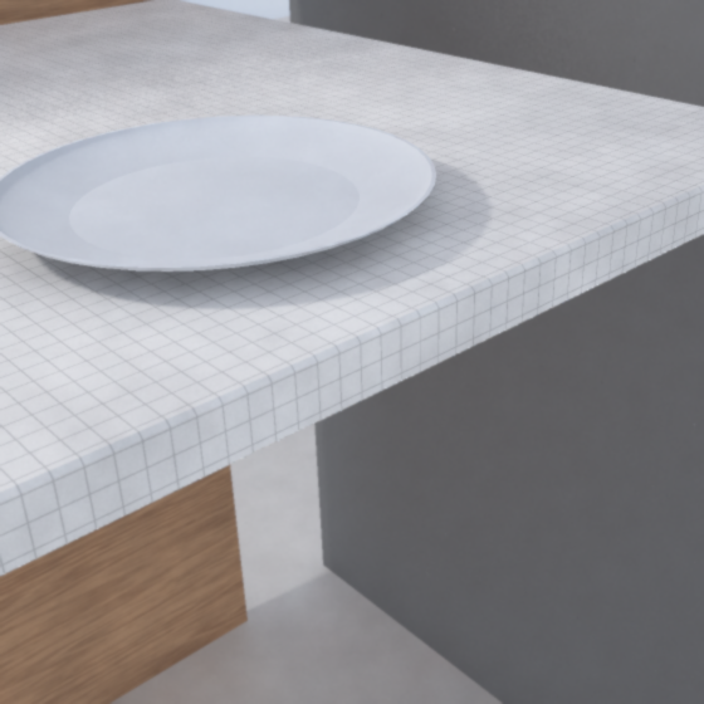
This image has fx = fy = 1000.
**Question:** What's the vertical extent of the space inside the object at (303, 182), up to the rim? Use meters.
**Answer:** ~0.014m

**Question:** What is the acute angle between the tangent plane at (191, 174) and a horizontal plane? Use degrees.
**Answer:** ~0°

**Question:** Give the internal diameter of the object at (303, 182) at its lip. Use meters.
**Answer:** ~0.223m

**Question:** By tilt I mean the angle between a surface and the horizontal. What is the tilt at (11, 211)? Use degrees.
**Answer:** ~20°

